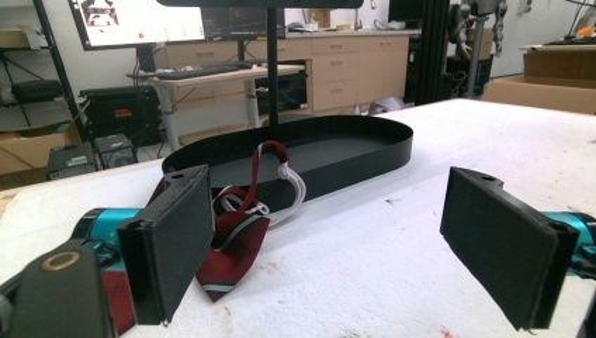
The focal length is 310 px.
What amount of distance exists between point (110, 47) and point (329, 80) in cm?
210.0

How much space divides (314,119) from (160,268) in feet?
1.291

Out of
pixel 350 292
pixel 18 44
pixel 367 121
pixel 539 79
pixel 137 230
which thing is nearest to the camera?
pixel 137 230

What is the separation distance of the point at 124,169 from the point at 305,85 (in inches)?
111.39

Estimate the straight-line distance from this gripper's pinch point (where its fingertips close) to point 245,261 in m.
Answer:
0.099

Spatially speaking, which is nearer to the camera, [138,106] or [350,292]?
[350,292]

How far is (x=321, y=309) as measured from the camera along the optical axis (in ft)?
0.546

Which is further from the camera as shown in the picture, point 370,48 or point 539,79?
point 370,48

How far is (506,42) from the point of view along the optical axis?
4.034m

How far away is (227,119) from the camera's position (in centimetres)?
202.2

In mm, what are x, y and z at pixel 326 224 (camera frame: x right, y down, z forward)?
(23, 44, 243)

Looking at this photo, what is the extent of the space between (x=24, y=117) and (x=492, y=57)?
16.779ft

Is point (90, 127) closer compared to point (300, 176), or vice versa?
point (300, 176)

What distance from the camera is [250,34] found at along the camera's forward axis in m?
1.867

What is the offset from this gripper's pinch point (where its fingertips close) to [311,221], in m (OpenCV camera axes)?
(0.001, 0.035, 0.134)

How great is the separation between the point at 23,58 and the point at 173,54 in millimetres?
1170

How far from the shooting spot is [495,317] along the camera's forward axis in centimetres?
15.7

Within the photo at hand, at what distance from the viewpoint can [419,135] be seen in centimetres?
44.8

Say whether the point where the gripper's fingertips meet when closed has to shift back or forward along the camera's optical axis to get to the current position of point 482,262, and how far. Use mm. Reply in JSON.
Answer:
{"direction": "back", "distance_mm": 31}

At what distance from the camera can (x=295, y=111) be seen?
10.165 ft

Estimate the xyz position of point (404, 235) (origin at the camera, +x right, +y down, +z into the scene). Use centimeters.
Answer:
(7.8, 4.9, 22.5)

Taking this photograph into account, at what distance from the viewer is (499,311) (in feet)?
0.526

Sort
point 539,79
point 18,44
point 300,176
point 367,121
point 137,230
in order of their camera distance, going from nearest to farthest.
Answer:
point 137,230
point 300,176
point 367,121
point 539,79
point 18,44

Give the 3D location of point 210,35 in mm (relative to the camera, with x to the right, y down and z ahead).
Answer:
(-507, -764, 1747)

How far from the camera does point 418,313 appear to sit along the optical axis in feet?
0.529

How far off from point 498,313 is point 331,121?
335 mm

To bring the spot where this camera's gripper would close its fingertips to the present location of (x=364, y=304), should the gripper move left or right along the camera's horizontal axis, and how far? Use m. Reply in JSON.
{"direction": "right", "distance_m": 0.027}
